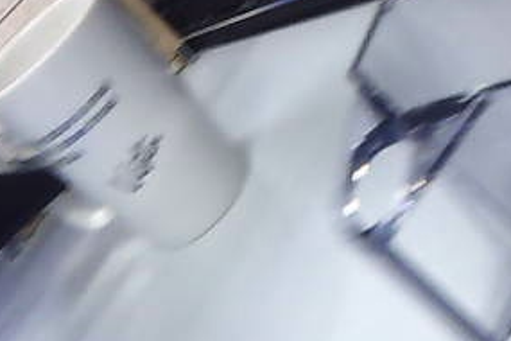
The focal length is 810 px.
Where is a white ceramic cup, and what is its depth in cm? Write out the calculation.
Pixel: (77, 90)
Edges: (61, 175), (174, 78)
Size in pixels = √((174 − 61)² + (175 − 78)²) = 149 px
True size ≈ 7.2 cm
Depth = focal length × true size / size in pixels = 810 × 7.2 / 149 = 39.1 cm
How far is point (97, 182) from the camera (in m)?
0.389
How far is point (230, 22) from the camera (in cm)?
55.6
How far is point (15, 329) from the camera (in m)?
0.487
